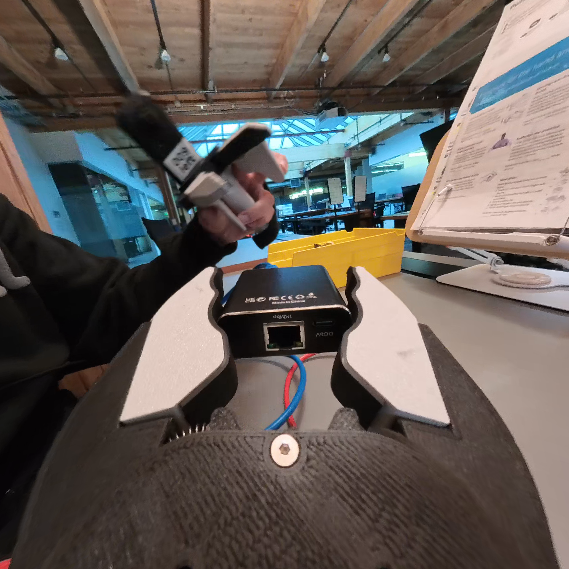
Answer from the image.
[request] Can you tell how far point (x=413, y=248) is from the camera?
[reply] 252.0 centimeters
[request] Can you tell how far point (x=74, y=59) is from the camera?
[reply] 329.6 centimeters
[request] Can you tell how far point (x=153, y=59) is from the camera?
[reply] 358.1 centimeters
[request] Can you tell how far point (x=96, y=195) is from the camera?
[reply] 472.7 centimeters
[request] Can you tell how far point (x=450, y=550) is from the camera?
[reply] 3.8 centimeters
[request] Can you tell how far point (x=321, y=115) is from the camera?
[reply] 495.1 centimeters
